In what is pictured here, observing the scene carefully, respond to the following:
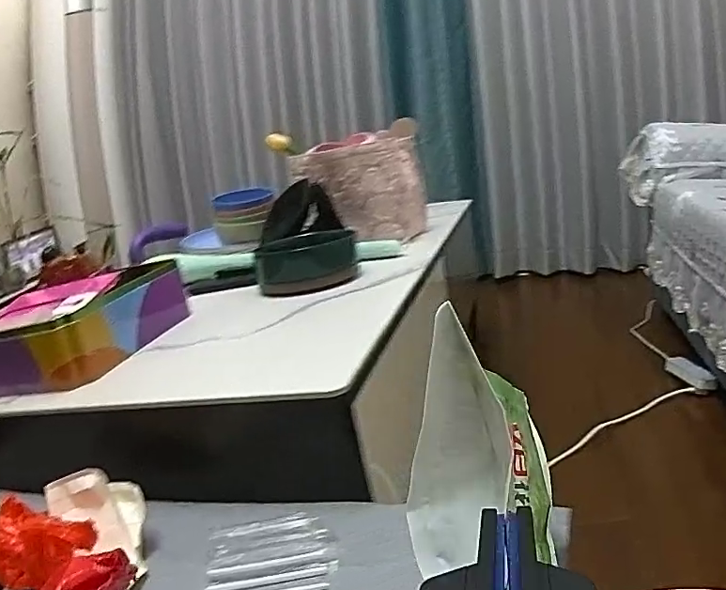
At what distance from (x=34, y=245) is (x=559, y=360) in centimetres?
181.9

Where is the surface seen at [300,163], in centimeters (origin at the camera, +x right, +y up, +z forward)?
(-11.6, 22.9, 99.3)

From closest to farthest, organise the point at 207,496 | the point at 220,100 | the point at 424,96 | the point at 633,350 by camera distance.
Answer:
the point at 207,496 → the point at 633,350 → the point at 424,96 → the point at 220,100

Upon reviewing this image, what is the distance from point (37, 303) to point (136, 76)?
2076 mm

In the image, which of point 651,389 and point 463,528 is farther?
point 651,389

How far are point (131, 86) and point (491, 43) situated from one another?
5.063 ft

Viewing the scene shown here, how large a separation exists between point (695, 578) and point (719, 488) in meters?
0.23

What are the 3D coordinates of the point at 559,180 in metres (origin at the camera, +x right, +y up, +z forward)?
(0.730, 0.455, 2.103)

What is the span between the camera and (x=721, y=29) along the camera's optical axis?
1761mm

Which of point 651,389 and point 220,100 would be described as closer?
point 651,389

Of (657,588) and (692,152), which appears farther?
(692,152)

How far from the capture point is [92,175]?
2.06m

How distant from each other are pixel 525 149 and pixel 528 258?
0.44m

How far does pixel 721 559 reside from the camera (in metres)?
0.62

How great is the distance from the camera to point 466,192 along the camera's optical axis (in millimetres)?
2173

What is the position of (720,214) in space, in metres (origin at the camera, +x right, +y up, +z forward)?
(0.678, 0.181, 0.962)

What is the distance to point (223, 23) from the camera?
222.7 centimetres

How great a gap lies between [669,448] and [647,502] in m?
0.18

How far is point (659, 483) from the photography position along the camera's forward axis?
2.715 ft

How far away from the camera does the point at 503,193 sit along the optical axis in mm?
2178

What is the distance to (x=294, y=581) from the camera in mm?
361

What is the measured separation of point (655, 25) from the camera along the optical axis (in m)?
1.84

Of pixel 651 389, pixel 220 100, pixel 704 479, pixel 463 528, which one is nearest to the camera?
pixel 463 528
